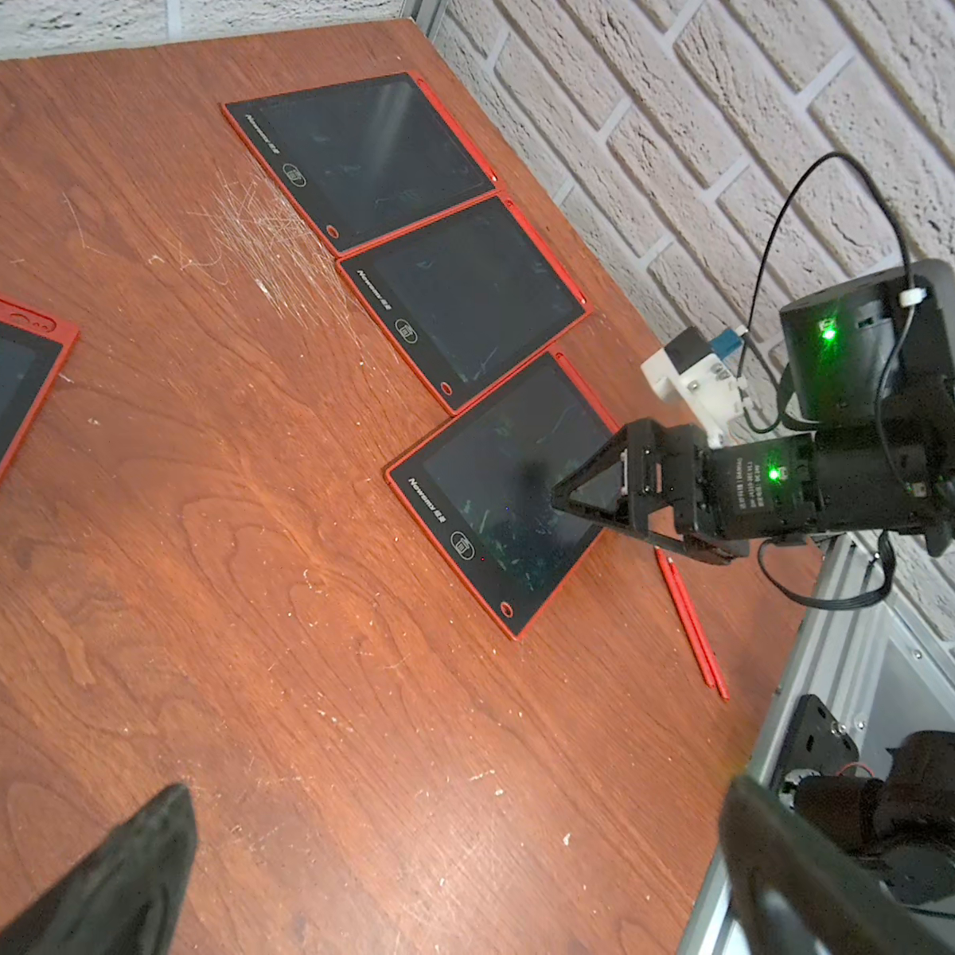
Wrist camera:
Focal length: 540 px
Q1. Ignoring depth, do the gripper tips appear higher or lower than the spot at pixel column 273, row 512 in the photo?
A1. In the photo, the gripper tips appear lower than the spot at pixel column 273, row 512.

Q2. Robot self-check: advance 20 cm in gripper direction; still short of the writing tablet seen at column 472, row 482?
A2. yes

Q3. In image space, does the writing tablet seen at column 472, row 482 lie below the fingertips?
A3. No.

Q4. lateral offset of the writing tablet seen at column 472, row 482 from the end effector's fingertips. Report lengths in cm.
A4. Looks like 0.5 cm right.

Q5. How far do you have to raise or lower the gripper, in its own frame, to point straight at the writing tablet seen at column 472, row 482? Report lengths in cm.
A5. Shift 8.6 cm down.

